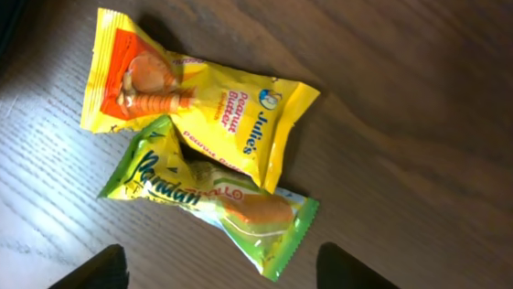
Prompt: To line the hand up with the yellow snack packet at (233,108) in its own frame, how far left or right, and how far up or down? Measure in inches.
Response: You'd move 0.3 inches right and 1.2 inches up.

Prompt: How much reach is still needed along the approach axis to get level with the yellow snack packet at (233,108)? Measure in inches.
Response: Estimated 3.2 inches.

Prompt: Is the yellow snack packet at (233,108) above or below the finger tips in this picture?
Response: The yellow snack packet at (233,108) appears above the finger tips in the picture.

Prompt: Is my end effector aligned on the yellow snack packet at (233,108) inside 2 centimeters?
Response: No.

